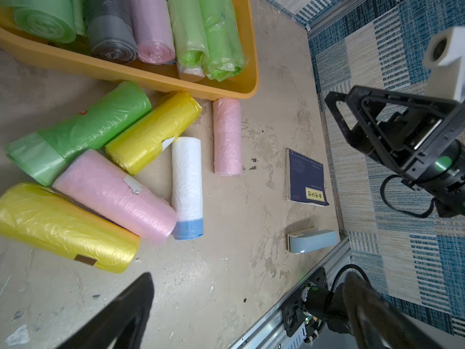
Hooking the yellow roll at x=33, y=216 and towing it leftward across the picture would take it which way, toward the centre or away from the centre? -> away from the centre
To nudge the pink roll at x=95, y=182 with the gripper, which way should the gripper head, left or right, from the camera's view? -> left
